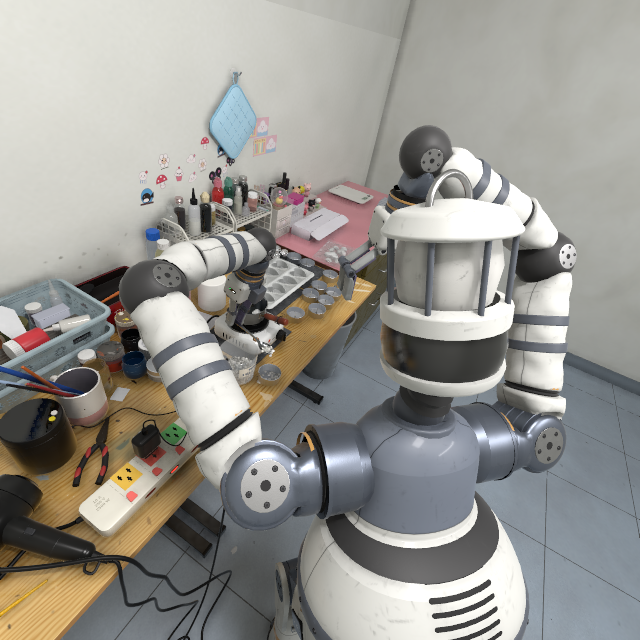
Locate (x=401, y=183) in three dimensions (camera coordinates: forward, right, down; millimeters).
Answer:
(519, 117, -197)

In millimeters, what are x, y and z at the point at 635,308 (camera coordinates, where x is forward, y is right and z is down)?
(2113, 1852, -68)

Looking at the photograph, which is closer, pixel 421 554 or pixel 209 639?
pixel 421 554

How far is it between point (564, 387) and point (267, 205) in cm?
212.3

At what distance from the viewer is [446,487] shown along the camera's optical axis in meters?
0.455

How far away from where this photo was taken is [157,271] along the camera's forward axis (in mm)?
474

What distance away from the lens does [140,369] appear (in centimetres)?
83.8

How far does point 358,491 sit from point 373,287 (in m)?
0.978

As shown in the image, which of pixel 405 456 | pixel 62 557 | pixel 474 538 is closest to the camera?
pixel 405 456

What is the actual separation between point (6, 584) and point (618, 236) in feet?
8.873

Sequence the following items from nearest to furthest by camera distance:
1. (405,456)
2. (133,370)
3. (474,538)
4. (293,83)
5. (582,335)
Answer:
(405,456) → (474,538) → (133,370) → (293,83) → (582,335)

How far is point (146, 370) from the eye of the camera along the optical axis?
2.821 feet

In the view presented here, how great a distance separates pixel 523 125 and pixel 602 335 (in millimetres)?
1373

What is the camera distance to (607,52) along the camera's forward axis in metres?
1.680

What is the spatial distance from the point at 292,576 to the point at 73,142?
3.659 ft

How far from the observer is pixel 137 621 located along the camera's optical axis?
1079mm

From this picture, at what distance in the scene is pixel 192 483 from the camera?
27.04 inches

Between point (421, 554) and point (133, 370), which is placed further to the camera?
point (133, 370)

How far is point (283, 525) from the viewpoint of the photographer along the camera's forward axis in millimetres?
1356

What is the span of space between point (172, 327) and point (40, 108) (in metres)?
0.638

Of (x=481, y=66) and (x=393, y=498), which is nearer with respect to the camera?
(x=393, y=498)

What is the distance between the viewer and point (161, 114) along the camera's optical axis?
96.2cm

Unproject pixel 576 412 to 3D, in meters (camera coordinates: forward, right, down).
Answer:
(2.106, 1.501, 0.541)
